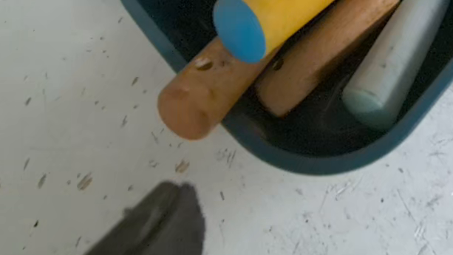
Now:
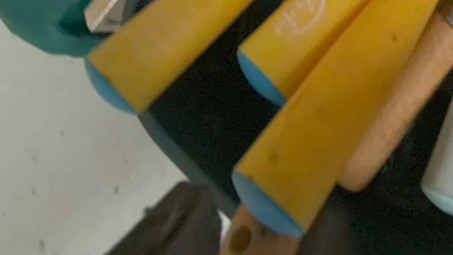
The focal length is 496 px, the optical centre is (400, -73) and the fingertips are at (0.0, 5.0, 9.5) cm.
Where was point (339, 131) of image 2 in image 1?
out of view
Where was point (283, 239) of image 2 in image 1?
[242, 67]
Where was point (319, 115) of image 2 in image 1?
out of view
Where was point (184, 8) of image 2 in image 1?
out of view
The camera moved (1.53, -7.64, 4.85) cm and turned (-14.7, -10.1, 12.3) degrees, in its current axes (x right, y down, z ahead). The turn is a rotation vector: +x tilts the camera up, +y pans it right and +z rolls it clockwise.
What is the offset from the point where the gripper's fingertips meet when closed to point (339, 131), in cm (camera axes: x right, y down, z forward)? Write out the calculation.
Match in image 1: out of view, so can't triangulate
Estimated depth: about 14.4 cm
Right of the camera: about -1.8 cm
Down from the camera: about 5.6 cm
From the fingertips = (right, down, depth) - fingertips = (-1.8, 5.6, 14.4) - (0.0, 5.0, 9.5) = (-1.8, 0.6, 4.9) cm
Between the fingers? no
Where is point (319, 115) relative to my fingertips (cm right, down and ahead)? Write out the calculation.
Match in image 1: out of view, so can't triangulate
Estimated depth: about 14.3 cm
Right of the camera: about -2.3 cm
Down from the camera: about 5.1 cm
From the fingertips = (right, down, depth) - fingertips = (-2.3, 5.1, 14.3) - (0.0, 5.0, 9.5) = (-2.3, 0.1, 4.8) cm
Between the fingers? no
